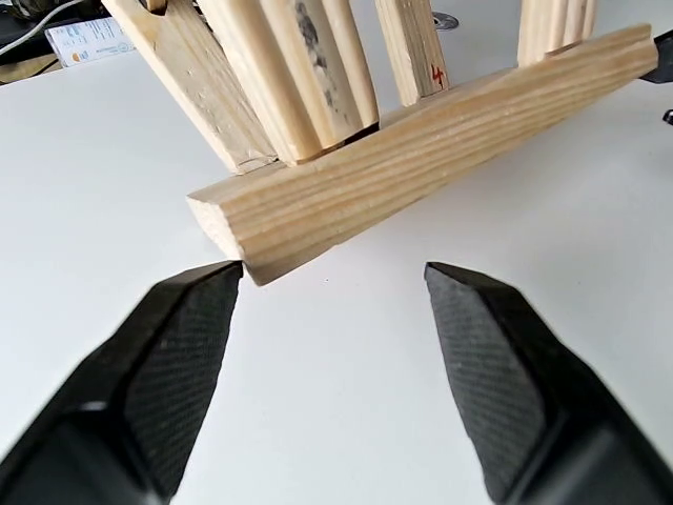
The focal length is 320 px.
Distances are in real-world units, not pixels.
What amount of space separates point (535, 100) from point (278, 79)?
4.25 inches

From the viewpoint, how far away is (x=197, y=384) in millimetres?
71

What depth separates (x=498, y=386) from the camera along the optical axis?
61 mm

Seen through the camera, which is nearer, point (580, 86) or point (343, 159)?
point (343, 159)

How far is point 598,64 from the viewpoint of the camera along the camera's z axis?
0.465 ft

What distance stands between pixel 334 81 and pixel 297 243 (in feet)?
0.167

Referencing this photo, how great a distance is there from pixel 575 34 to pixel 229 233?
0.174 m

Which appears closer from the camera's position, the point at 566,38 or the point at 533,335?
the point at 533,335

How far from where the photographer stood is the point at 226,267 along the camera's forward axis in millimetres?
86

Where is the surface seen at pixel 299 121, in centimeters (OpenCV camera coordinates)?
(-1.1, -4.3, 9.9)

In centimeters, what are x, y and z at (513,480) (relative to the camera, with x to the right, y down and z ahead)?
(3.2, 4.0, 5.8)

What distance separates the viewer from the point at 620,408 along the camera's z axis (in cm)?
5.0

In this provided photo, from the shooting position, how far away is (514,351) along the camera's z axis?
57mm

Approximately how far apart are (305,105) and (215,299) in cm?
6.4

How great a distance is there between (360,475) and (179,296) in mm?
124

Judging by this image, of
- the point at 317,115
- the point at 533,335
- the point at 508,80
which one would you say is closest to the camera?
the point at 533,335

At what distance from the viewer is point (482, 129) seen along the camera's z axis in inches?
4.89

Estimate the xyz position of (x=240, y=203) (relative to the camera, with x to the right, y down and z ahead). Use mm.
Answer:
(-28, -17, 96)

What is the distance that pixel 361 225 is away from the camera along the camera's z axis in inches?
4.41

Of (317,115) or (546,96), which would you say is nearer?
(317,115)

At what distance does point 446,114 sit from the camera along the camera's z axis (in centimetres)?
11.7

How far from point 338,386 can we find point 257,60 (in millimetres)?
143

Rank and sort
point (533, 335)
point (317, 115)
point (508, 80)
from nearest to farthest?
point (533, 335) → point (317, 115) → point (508, 80)
